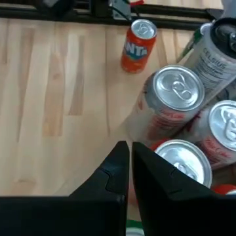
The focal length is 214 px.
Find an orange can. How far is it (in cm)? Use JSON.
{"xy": [138, 38], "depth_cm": 43.2}
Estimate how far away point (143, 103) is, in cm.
23.4
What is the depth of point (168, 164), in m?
0.079
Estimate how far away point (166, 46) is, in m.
0.587
